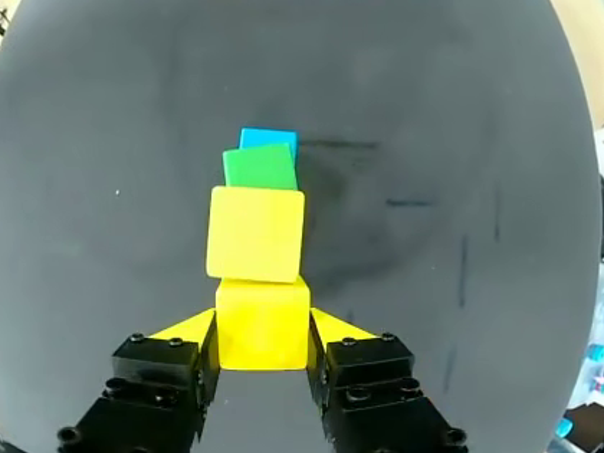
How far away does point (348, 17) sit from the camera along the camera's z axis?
189 millimetres

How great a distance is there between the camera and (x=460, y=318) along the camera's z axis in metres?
0.19

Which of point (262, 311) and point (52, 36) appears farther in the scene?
point (52, 36)

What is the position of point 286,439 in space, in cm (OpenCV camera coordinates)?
(-0.7, 15.7, 18.4)

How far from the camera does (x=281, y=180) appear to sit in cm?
12.8

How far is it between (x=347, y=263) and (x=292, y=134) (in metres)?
0.09

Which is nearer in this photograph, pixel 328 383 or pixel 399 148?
pixel 328 383

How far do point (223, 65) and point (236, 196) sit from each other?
0.451 ft

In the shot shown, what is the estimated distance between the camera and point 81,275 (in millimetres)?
176

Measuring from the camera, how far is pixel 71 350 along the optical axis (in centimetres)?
17.5

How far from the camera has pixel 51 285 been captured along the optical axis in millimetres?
174

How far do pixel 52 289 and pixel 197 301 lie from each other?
0.13 meters

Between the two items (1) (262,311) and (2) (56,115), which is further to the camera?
(2) (56,115)

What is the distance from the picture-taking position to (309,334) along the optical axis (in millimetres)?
102

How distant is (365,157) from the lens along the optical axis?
188 mm

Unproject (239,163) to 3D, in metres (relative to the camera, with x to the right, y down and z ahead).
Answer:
(-0.027, -0.027, 0.127)

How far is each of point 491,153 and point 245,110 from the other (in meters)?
0.18

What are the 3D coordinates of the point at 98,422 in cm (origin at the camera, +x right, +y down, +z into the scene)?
(-4.6, 4.8, 4.8)

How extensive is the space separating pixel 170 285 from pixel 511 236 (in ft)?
0.81

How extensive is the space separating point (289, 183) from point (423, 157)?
0.11 meters

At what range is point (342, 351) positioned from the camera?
8.0 centimetres
